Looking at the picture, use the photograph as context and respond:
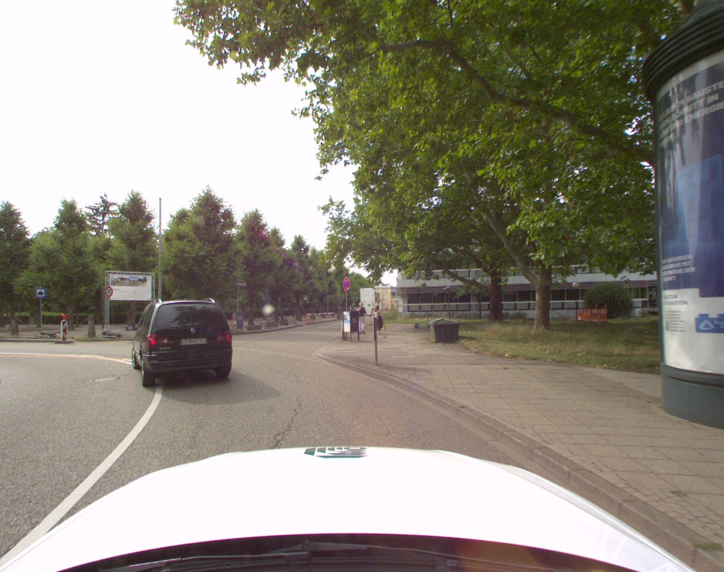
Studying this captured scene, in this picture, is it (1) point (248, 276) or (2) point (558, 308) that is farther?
(2) point (558, 308)

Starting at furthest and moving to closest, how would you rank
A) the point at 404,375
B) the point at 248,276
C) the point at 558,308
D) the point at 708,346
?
the point at 558,308, the point at 248,276, the point at 404,375, the point at 708,346

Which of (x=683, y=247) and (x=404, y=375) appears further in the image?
(x=404, y=375)

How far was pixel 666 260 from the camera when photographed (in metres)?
5.02

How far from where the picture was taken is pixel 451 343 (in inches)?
545

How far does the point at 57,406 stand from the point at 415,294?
146 feet

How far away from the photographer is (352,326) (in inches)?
634

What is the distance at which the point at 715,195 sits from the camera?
177 inches

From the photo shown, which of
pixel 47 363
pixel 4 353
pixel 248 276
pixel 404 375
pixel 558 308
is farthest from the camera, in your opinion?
pixel 558 308

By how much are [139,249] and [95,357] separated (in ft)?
56.5

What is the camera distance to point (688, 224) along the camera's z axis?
15.5 feet

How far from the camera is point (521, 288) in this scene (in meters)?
42.0

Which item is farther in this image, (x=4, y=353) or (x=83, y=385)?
(x=4, y=353)

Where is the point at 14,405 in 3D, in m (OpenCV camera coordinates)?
(-5.89, 1.98, 5.84)

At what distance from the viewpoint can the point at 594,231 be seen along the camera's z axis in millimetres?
6468

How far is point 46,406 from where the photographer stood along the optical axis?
5.72 m

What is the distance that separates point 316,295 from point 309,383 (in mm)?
51832

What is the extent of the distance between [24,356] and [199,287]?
11750mm

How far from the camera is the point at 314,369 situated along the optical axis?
8928mm

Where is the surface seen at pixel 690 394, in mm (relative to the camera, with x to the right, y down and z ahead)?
(3671, 1217, 4574)

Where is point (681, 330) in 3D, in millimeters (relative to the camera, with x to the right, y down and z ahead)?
(3667, 513, 4724)

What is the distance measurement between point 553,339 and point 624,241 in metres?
8.88

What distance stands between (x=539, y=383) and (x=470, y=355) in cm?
366
